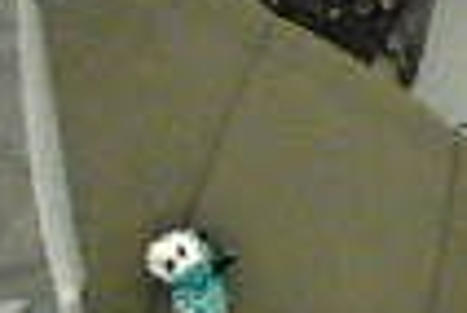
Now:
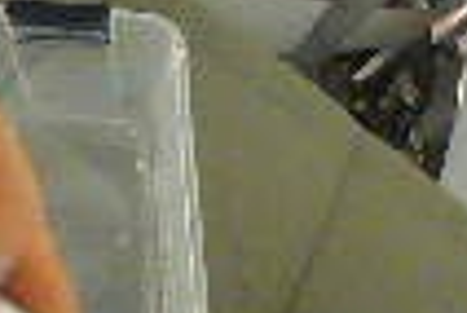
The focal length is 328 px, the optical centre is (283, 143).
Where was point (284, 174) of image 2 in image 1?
[180, 68]
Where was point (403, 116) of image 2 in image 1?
[380, 20]
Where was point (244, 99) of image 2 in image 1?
[135, 0]
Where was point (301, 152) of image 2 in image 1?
[199, 44]
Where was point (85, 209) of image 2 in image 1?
out of view
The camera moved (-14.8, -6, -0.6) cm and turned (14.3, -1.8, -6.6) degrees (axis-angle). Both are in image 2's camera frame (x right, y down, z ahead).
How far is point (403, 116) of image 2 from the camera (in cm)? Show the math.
Match in image 1: (380, 20)
Lens distortion: too large to triangulate
Depth ≈ 560.8 cm
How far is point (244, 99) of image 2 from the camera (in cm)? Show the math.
Match in image 1: (135, 0)
Lens distortion: too large to triangulate
Depth ≈ 57.6 cm
